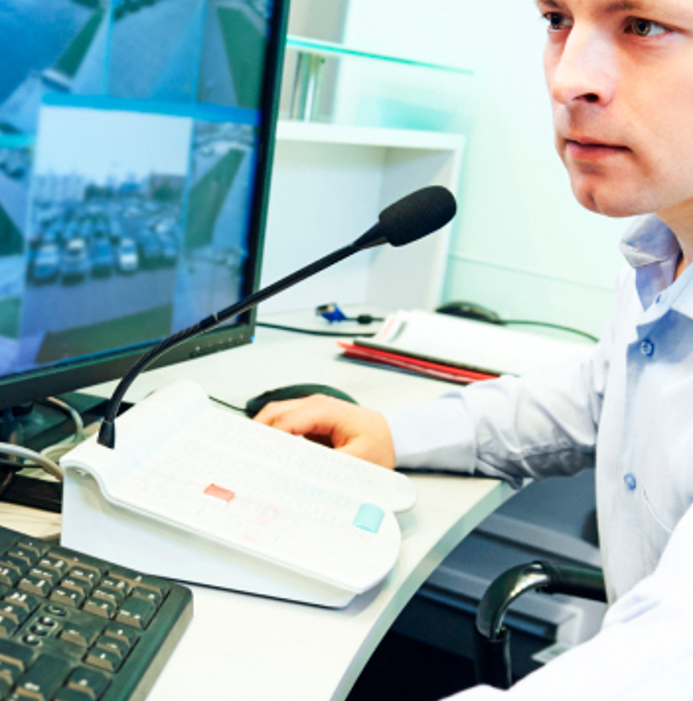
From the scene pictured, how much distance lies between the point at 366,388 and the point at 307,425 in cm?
32

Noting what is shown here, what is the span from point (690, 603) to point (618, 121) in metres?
0.45

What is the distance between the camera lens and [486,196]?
2.37 m

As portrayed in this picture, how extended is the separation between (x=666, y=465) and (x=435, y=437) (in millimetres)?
311

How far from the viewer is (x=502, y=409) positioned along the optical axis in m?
1.28

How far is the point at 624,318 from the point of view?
1.25 metres

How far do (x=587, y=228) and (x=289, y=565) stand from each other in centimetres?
162

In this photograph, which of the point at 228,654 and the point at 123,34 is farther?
the point at 123,34

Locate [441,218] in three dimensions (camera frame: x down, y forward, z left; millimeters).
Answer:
(-126, 1102, -90)

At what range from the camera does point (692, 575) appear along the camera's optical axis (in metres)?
0.62

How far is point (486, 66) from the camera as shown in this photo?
234 cm

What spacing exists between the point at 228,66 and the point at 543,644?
107 cm

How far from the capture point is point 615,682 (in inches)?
22.2

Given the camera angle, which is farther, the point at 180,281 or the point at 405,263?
the point at 405,263

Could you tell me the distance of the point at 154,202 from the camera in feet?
3.63

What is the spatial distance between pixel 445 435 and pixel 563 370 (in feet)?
0.70

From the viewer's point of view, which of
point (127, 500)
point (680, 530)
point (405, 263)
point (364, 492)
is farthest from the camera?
point (405, 263)

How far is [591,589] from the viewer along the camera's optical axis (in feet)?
3.74

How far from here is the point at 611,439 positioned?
112 cm

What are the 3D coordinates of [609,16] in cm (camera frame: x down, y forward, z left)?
(-26, 90, -20)

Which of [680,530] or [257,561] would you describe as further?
[257,561]

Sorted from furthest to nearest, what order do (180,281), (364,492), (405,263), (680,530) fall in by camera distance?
(405,263) > (180,281) > (364,492) > (680,530)

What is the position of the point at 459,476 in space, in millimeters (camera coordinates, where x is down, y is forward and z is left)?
(135, 1227, -120)
